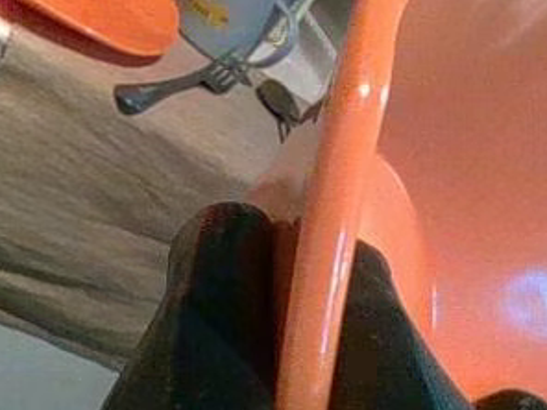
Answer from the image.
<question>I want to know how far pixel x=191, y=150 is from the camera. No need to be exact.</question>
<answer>44 cm</answer>
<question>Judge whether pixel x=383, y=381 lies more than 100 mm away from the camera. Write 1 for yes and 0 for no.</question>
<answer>0</answer>
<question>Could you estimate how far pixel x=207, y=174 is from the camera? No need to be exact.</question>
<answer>44 cm</answer>
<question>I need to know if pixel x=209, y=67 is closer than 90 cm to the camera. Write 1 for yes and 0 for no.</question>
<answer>1</answer>
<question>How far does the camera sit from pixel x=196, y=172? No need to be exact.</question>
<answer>44 cm</answer>
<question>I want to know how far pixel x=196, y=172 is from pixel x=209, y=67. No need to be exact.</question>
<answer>14 cm</answer>
